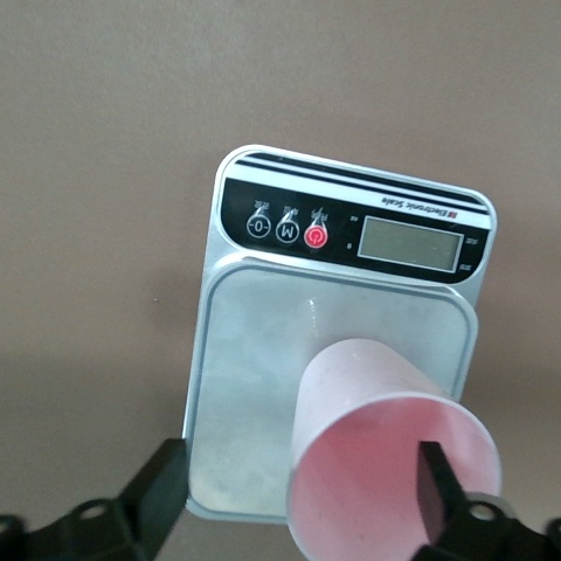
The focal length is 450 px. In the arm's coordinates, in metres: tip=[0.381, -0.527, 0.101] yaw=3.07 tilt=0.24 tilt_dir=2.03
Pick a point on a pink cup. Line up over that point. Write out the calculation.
Pink cup: pixel (380, 450)
Spot straight below the gripper: (302, 446)
Error right in the image ≈ 0.040 m
Error up in the image ≈ -0.036 m
Image right, in the arm's axes = (cos(yaw), sin(yaw)) = (cos(3.07), sin(3.07)) = (-0.997, 0.072)
Image up, in the arm's axes = (-sin(yaw), cos(yaw)) = (-0.072, -0.997)
Move = error right × image right + error up × image up = 0.040 × (-0.997, 0.072) + (-0.036) × (-0.072, -0.997) = (-0.037, 0.039) m
New position = tip + move = (0.381, -0.527) + (-0.037, 0.039) = (0.344, -0.488) m
Distance to move = √((-0.037)² + 0.039²) = 0.054 m
Lined up before moving (within 0.02 m)? 0.054 ≥ 0.02, so no
